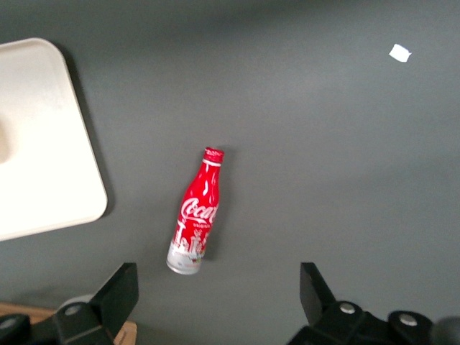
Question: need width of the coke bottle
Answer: 0.051 m

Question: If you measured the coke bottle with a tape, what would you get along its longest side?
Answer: 0.190 m

